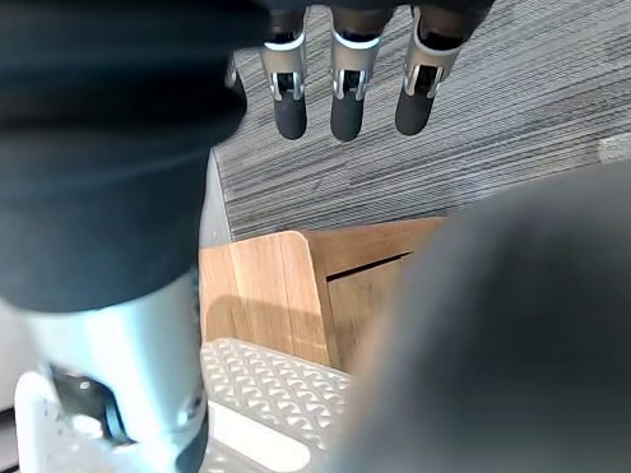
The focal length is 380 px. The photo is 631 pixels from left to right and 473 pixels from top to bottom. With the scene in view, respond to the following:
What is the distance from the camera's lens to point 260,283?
0.347m

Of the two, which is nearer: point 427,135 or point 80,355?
point 80,355

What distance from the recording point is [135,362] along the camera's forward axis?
0.078 m

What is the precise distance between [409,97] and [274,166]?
82.9cm

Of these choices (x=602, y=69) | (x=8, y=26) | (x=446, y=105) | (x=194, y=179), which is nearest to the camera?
(x=8, y=26)

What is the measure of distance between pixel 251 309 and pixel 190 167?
0.307 m

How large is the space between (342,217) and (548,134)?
1.372 feet

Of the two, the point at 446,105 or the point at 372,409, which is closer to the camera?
the point at 372,409

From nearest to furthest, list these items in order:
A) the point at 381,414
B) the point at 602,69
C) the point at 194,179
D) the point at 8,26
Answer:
the point at 8,26 → the point at 194,179 → the point at 381,414 → the point at 602,69

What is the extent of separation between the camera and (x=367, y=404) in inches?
7.29

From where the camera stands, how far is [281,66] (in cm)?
14.3

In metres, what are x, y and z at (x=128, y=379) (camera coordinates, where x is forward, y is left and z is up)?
(0.080, 0.038, -0.029)

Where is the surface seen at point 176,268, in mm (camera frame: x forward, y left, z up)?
(73, 26, -6)

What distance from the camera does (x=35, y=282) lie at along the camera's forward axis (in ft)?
0.211

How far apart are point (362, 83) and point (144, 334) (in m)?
0.128

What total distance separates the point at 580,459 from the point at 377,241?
0.951 ft

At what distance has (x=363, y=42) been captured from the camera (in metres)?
0.138

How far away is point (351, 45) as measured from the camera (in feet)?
0.456

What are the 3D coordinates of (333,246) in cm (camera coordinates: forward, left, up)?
(33.8, -1.6, -0.9)

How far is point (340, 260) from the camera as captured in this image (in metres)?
0.345

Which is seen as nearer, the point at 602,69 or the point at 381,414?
the point at 381,414

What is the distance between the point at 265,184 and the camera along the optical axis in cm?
98.7

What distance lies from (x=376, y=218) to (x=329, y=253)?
492 mm
